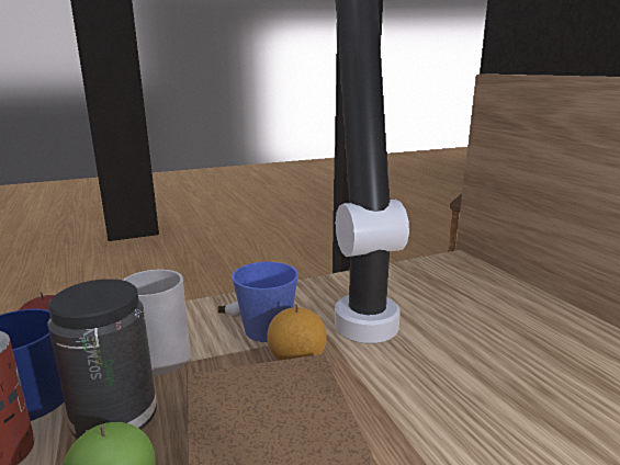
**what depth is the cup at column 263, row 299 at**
~599 millimeters

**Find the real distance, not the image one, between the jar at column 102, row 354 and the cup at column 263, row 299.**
~219 millimeters

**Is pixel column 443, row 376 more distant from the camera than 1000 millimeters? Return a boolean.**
false

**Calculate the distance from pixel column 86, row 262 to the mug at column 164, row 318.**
~2227 millimeters

